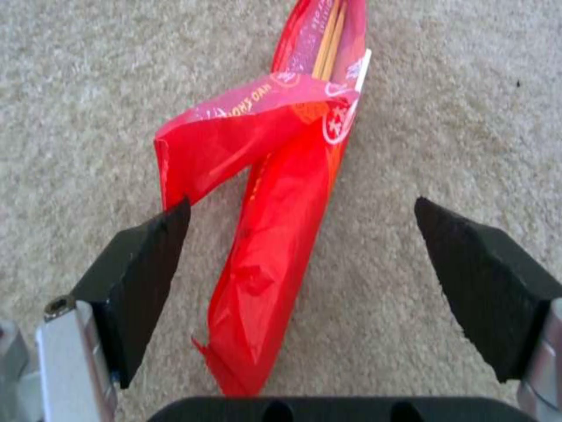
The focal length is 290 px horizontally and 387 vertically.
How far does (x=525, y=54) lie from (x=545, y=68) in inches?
0.57

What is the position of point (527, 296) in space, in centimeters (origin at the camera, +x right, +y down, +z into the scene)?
(6.3, 1.6, 7.2)

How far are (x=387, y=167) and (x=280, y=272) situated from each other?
96mm

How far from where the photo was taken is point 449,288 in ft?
0.338

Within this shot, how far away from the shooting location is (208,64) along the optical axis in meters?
0.203

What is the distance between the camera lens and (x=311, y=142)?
140 mm

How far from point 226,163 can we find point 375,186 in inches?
3.72

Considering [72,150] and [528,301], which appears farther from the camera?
[72,150]

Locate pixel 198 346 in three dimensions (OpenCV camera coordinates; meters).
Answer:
(-0.039, 0.046, 0.129)

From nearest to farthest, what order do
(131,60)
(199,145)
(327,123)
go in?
(199,145) < (327,123) < (131,60)

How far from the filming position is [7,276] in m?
0.153

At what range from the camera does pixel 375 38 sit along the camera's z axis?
0.214 m

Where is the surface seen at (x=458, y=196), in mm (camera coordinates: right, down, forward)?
(108, -7, 171)

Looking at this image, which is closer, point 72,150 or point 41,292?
point 41,292

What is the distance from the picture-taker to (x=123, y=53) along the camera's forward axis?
207mm

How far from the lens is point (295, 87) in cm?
14.7

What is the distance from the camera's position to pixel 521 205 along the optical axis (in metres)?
0.170

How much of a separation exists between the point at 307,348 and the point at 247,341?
0.039 meters

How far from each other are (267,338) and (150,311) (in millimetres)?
50

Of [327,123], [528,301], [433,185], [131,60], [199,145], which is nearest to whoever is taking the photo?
[528,301]

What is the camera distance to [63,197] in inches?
6.61

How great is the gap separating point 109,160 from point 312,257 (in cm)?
13.6

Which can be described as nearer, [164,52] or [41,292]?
[41,292]
